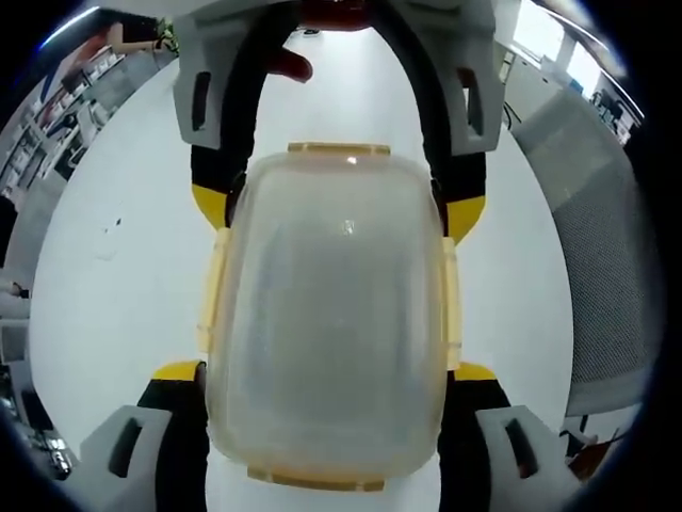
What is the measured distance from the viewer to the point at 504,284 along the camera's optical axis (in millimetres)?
160

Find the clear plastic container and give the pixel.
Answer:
(330, 321)

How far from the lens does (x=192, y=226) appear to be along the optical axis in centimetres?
19.0

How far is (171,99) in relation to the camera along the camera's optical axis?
330mm

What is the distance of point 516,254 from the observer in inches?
6.69

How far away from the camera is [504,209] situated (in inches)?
7.43

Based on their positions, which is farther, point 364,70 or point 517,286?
point 364,70

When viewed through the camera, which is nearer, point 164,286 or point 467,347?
point 467,347

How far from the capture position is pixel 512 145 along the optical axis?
0.767ft

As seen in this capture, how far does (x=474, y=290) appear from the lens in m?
0.159

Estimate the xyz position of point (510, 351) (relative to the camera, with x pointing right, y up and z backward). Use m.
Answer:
(0.154, -0.081, -0.138)

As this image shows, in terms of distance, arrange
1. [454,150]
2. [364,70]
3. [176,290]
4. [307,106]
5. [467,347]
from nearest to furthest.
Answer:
[454,150] → [467,347] → [176,290] → [307,106] → [364,70]

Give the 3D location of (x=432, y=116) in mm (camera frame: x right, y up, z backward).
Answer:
(35, 51, -64)

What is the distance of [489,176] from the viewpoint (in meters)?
0.205

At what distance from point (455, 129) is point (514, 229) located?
0.189 meters

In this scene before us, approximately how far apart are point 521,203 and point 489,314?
15.2cm

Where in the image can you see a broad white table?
[108, 321]

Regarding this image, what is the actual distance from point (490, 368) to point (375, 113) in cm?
30.4

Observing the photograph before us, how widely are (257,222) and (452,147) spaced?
0.127 m
